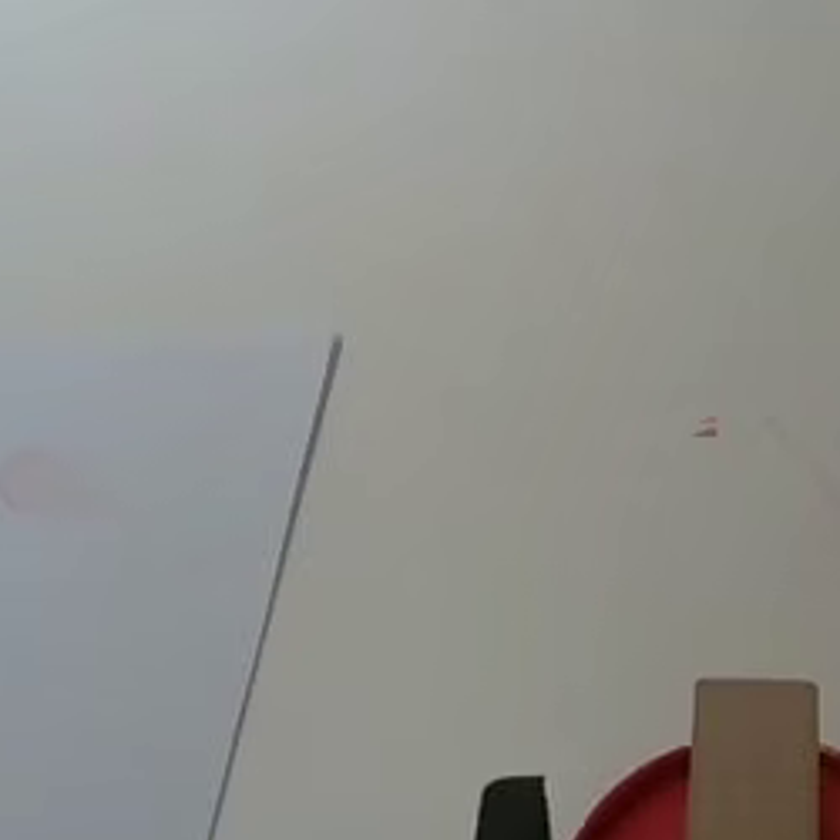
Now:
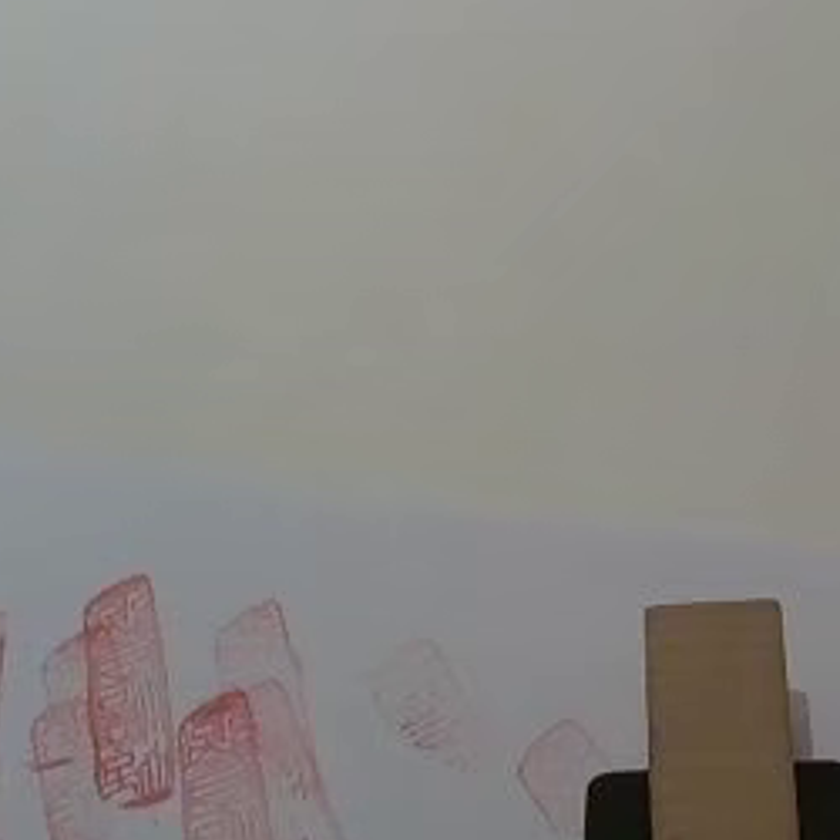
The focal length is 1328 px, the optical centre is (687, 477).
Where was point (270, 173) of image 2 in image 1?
out of view
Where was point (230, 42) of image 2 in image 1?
out of view
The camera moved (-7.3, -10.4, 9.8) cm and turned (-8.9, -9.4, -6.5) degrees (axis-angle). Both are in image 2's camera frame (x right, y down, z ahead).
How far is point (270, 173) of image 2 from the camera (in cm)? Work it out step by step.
In image 1: out of view, so can't triangulate
Depth by eye ≈ 27.3 cm
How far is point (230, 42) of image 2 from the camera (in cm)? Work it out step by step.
In image 1: out of view, so can't triangulate
Depth by eye ≈ 29.5 cm
